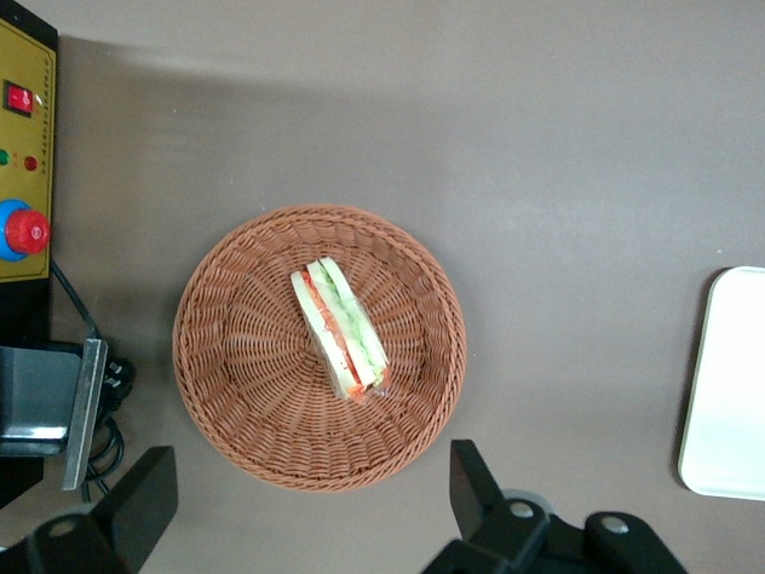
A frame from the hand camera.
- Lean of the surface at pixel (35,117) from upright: 1 degree
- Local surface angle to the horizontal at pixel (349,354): 40 degrees
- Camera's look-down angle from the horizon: 85 degrees
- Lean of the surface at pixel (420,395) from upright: 33 degrees
